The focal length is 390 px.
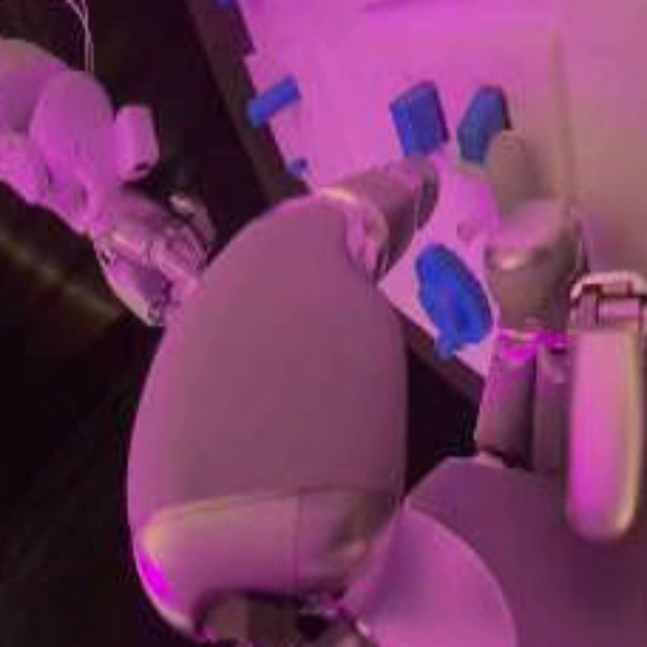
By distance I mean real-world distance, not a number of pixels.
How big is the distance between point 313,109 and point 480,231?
0.16 metres

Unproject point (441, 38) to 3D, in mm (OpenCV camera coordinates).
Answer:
(39, -85, 121)

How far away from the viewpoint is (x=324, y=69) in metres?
0.22

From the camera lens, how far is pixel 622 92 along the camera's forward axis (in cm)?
7.4

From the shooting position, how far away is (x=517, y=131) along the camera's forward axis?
11.0 cm

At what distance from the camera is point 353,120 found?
22.1 cm

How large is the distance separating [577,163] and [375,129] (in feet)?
0.41

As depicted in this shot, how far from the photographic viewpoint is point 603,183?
9.6 centimetres

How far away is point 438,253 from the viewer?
0.694 ft

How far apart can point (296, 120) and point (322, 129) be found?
5.0cm

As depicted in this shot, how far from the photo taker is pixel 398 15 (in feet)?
0.45

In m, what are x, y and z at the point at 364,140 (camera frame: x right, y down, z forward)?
(0.022, -0.088, 0.221)

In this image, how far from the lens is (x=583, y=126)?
9.2 centimetres

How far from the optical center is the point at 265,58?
1.007ft

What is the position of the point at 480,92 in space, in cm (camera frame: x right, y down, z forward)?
(4.9, -6.1, 10.9)

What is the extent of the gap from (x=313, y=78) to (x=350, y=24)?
0.241ft
